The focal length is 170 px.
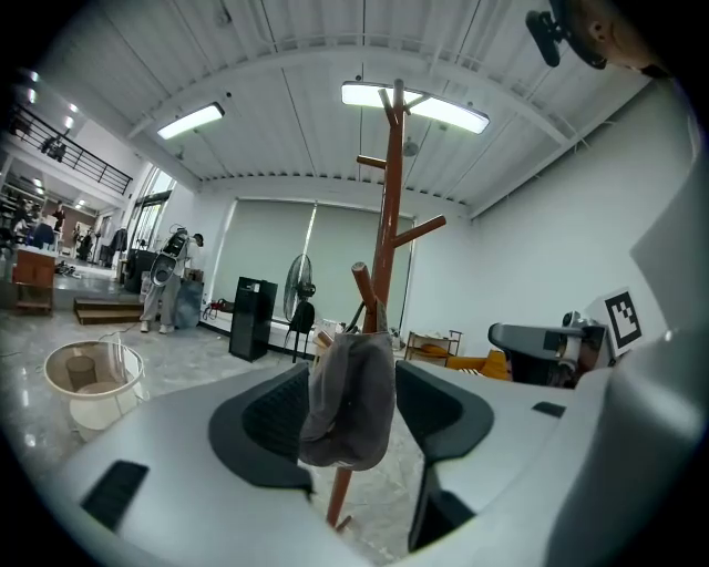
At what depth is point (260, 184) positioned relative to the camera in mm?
2566

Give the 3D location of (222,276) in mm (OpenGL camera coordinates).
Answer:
(-2449, 132, -2605)

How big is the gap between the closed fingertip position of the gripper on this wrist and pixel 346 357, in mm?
66

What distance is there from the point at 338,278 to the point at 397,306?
3.436 ft

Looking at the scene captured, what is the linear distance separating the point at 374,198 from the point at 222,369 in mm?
3125

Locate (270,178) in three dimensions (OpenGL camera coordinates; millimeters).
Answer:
(-1527, 1897, -2551)

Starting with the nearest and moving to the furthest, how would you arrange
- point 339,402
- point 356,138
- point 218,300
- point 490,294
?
point 339,402 < point 356,138 < point 490,294 < point 218,300

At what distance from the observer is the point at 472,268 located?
2484 millimetres

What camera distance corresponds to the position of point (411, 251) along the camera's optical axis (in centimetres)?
269.7

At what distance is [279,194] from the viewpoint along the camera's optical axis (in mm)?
2596

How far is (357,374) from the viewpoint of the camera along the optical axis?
168mm

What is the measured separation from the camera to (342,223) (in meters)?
2.75

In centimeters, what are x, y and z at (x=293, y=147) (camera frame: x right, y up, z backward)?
(-86.2, 188.2, -186.3)

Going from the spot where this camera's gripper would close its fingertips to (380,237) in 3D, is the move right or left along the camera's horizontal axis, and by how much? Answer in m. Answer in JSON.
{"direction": "right", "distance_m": 0.034}

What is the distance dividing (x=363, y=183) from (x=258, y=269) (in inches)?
90.52

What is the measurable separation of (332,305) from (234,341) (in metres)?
1.50

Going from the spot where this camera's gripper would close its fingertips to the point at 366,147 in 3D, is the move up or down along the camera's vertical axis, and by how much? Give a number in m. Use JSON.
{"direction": "up", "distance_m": 1.779}

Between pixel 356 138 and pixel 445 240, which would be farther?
pixel 445 240

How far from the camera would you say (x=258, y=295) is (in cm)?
186.6

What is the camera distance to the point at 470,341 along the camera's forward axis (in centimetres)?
222.2

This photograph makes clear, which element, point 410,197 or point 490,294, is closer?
point 490,294

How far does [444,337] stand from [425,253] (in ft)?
4.38

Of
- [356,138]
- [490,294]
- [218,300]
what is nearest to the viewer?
[356,138]

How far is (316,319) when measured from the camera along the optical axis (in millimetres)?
2605

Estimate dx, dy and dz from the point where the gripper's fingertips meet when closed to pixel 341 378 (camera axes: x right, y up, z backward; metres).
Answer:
(-0.023, -0.048, -0.055)

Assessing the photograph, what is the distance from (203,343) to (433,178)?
4.09m

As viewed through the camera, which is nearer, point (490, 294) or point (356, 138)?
point (356, 138)
